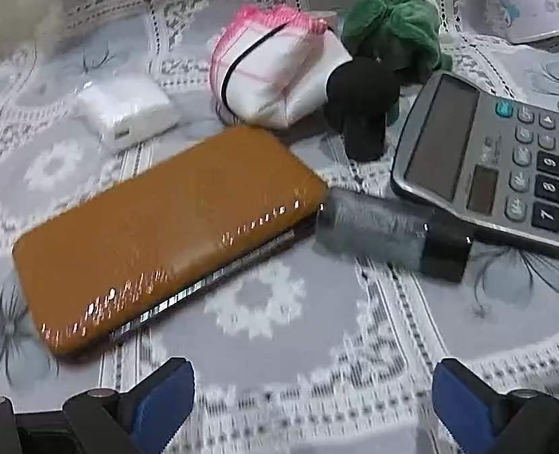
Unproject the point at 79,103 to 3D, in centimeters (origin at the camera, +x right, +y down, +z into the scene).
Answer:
(-13.7, -8.5, 31.6)

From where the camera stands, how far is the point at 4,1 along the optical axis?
14.51 inches

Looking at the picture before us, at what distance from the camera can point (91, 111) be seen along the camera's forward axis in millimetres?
304

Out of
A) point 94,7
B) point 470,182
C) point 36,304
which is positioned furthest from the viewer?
point 94,7

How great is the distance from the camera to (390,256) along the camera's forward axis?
212mm

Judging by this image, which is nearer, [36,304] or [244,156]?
[36,304]

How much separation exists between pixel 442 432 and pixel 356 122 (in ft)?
0.543

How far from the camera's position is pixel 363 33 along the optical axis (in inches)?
11.69

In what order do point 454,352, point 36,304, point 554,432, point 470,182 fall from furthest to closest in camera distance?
point 470,182, point 36,304, point 454,352, point 554,432

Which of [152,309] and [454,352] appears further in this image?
[152,309]

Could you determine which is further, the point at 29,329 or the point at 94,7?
the point at 94,7

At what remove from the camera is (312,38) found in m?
0.265

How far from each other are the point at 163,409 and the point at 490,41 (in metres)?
0.376

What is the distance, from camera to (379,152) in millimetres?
271

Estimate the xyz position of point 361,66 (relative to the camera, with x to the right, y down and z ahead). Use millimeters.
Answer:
(42, -84, 251)

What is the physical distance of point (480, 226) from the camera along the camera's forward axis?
0.218m

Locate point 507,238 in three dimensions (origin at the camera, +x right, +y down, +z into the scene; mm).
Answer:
(105, 5, 214)

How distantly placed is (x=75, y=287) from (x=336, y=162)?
0.153 meters

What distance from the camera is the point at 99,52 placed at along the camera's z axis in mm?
408

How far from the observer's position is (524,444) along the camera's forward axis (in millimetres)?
72

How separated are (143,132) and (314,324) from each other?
17.3 cm

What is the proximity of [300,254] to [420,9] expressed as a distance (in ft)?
0.618

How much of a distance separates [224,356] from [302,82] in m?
0.155
